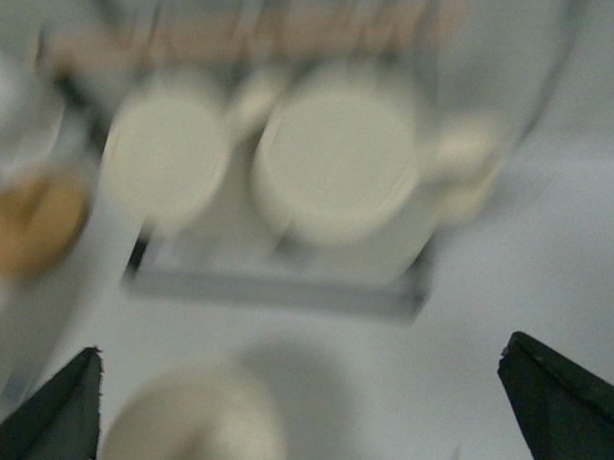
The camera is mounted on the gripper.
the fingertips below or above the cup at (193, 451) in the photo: Above.
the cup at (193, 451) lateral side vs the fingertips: Left.
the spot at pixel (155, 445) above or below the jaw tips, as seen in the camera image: Below.
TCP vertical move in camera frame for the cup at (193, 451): Down.
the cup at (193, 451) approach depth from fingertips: 4 inches.
